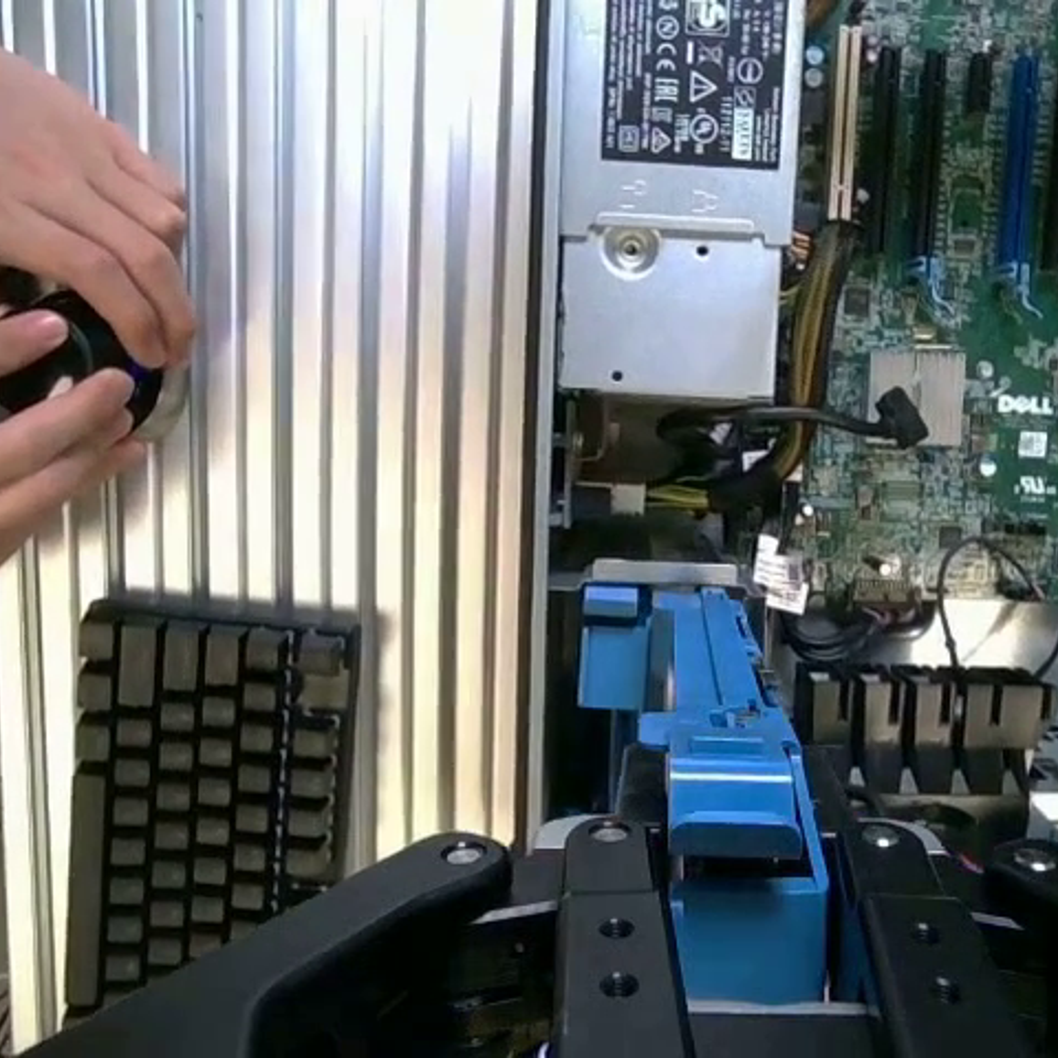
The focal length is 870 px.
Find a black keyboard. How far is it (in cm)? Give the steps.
Position in the image: (214, 721)
Edges: (74, 810), (342, 823)
Size in the image = √((342 − 74)² + (823 − 810)²) = 268 px
True size ≈ 12.2 cm
Depth = focal length × true size ÷ size in the image = 870 × 12.2 ÷ 268 = 39.6 cm
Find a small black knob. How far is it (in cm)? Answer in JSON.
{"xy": [93, 347], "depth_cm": 35.7}
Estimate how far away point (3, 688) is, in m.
0.43
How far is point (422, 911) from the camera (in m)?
0.09
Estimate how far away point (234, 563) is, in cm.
42.4
